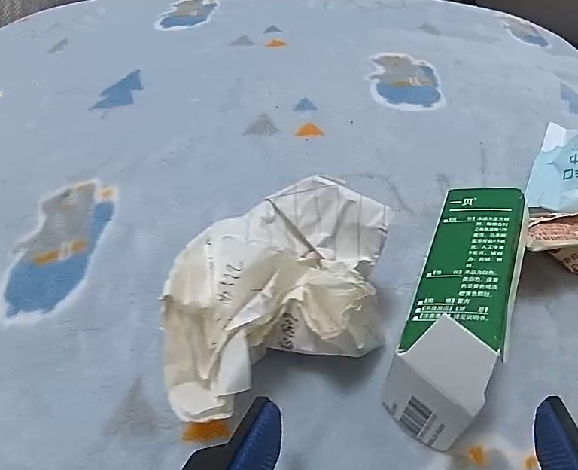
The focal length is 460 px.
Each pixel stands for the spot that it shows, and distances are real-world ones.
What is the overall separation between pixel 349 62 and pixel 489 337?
26.5 centimetres

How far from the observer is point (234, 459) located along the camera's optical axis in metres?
0.090

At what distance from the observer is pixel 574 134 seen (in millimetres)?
233

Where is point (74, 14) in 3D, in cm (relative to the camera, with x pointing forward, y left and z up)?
(43.4, 25.0, 24.4)

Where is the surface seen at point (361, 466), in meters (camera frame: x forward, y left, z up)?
(0.133, -0.021, -0.073)

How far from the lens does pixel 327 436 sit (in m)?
0.141

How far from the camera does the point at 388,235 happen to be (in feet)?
0.667

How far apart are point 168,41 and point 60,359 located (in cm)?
28.1

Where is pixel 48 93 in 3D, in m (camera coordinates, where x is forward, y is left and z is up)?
(0.307, 0.187, 0.110)

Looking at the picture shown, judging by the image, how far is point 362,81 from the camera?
1.000 ft

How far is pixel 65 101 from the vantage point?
0.968ft

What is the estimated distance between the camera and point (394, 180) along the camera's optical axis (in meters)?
0.230

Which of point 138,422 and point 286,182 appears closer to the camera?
point 138,422

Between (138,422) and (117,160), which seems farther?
(117,160)

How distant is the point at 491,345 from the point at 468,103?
22.9 centimetres

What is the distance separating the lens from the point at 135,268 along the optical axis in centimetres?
19.1

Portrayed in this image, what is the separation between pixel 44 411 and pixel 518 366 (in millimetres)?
182

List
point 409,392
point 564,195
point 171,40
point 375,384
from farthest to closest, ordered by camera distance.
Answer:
1. point 171,40
2. point 564,195
3. point 375,384
4. point 409,392

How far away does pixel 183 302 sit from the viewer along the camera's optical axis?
140mm

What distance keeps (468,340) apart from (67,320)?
15.2 cm

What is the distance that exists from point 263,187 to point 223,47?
0.579 ft

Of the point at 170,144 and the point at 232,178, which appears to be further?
the point at 170,144

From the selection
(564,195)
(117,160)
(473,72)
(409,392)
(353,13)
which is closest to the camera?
(409,392)
